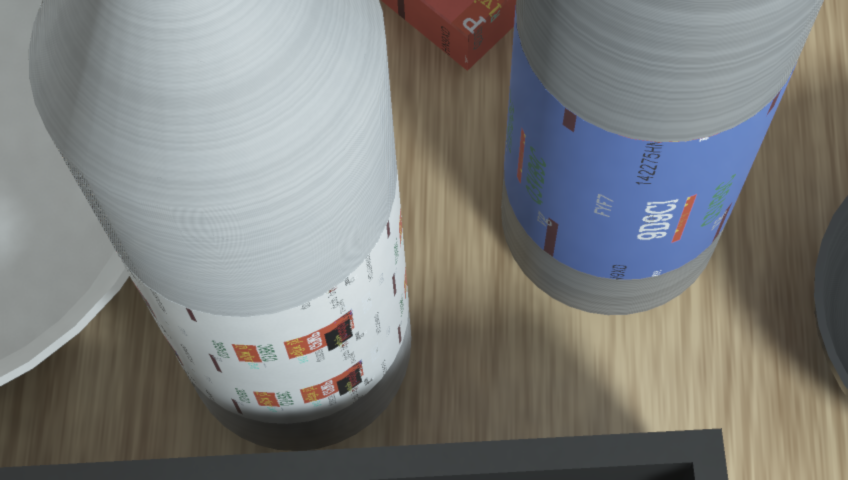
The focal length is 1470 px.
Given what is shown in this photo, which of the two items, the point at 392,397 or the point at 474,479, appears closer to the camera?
the point at 474,479

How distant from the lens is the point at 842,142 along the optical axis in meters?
0.606

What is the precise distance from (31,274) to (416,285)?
0.503 ft

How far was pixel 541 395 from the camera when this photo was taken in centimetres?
56.8

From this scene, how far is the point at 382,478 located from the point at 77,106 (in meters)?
0.190

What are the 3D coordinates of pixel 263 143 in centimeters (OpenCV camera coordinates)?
(-3.7, -2.2, 33.8)

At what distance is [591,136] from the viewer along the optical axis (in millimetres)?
446

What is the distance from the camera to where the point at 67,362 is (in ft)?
1.892

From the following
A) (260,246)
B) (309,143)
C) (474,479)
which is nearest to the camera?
(309,143)

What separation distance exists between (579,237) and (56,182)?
0.730 feet

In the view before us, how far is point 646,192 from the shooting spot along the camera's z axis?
470mm

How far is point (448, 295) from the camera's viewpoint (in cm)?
58.4

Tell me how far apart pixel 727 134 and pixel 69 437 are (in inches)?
11.02

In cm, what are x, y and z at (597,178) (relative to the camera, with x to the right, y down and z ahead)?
(5.5, -2.0, 46.9)

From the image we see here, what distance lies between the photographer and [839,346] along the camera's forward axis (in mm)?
552

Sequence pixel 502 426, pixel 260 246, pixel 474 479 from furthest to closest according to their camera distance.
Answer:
pixel 502 426, pixel 474 479, pixel 260 246

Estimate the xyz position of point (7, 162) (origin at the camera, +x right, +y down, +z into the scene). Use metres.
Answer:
(-0.171, -0.032, 0.605)

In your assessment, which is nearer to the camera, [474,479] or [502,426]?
[474,479]

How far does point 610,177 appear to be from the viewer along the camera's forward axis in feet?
1.525

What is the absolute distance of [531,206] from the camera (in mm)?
525

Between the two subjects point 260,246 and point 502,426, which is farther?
point 502,426

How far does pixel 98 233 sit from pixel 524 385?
7.13 inches

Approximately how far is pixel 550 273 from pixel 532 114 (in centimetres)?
10.8
